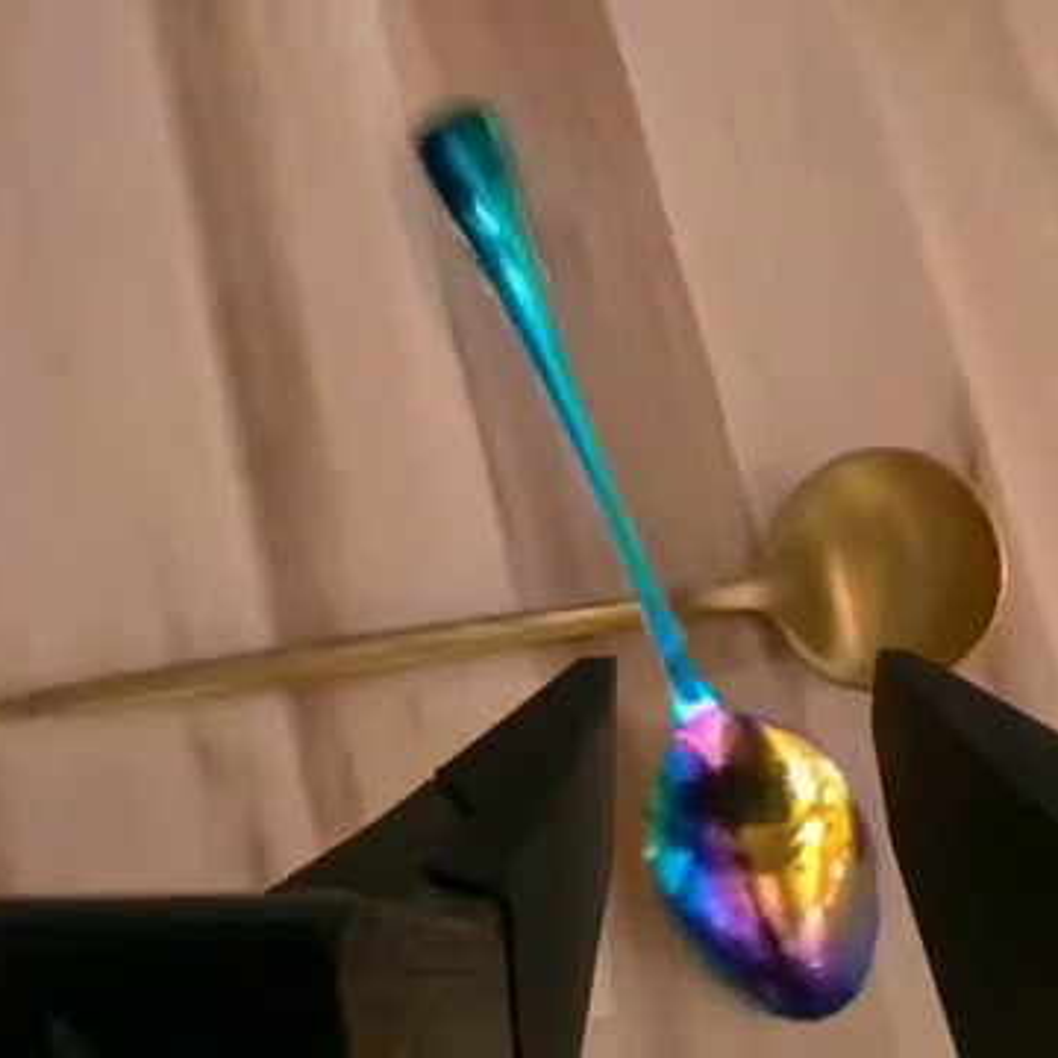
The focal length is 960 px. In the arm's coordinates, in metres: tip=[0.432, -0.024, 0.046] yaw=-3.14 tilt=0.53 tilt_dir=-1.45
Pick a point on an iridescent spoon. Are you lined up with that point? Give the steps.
Iridescent spoon: pixel (712, 794)
Spot straight below the gripper: (740, 693)
Offset right in the picture ≈ -0.005 m
Offset up in the picture ≈ -0.015 m
Picture right, in the arm's axes = (cos(yaw), sin(yaw)) = (cos(-3.14), sin(-3.14)) = (-1.000, -0.002)
Picture up, in the arm's axes = (-sin(yaw), cos(yaw)) = (0.002, -1.000)
Move = offset right · picture right + offset up · picture up = -0.005 · (-1.000, -0.002) + (-0.015) · (0.002, -1.000) = (0.005, 0.015) m
New position = tip + move = (0.432, -0.024) + (0.005, 0.015) = (0.437, -0.009) m
Length of the move = √(0.005² + 0.015²) = 0.016 m
Lined up (within 0.02 m)? 0.016 < 0.02, so yes
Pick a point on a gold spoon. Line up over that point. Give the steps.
Gold spoon: pixel (880, 565)
Spot straight below the gripper: (740, 693)
Offset right in the picture ≈ 0.022 m
Offset up in the picture ≈ 0.021 m
Picture right, in the arm's axes = (cos(yaw), sin(yaw)) = (cos(-3.14), sin(-3.14)) = (-1.000, -0.002)
Picture up, in the arm's axes = (-sin(yaw), cos(yaw)) = (0.002, -1.000)
Move = offset right · picture right + offset up · picture up = 0.022 · (-1.000, -0.002) + 0.021 · (0.002, -1.000) = (-0.022, -0.021) m
New position = tip + move = (0.432, -0.024) + (-0.022, -0.021) = (0.410, -0.045) m
Length of the move = √((-0.022)² + (-0.021)²) = 0.030 m
Already lined up (within 0.02 m)? 0.030 ≥ 0.02, so no
